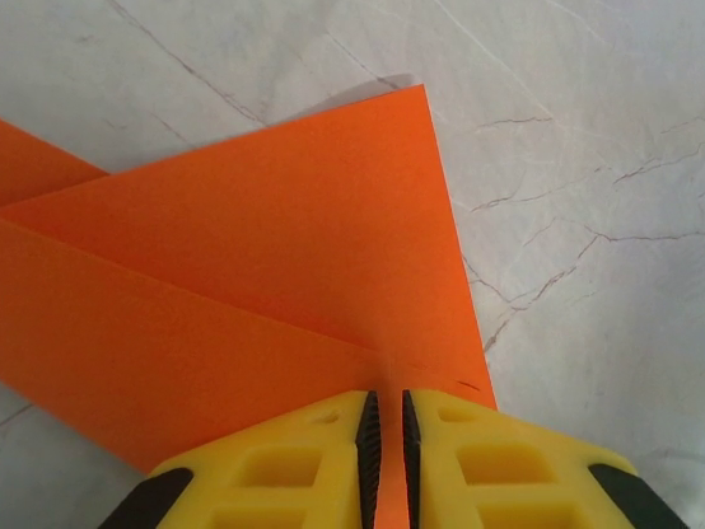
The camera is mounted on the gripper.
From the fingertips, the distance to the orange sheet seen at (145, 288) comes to 49 millimeters.
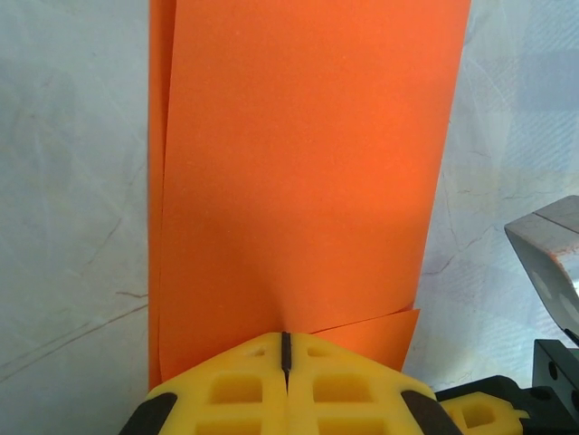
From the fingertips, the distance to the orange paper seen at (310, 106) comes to 63 millimeters.
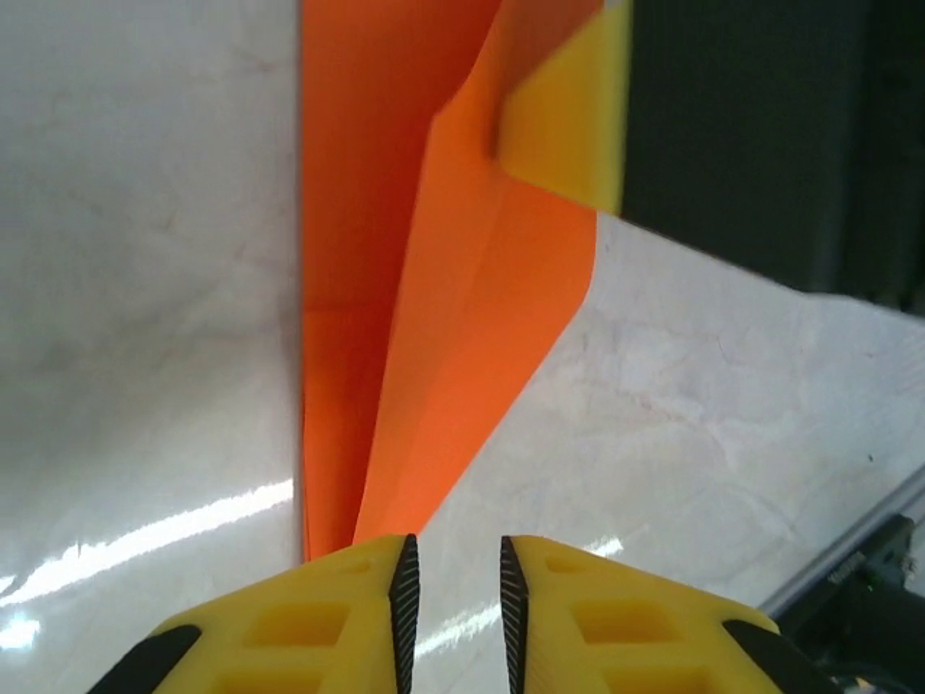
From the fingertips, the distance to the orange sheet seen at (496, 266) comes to 89 millimeters.
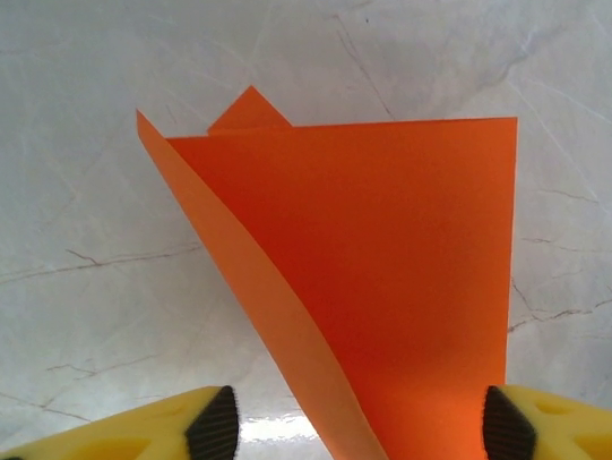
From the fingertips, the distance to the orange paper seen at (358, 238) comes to 48 millimeters.
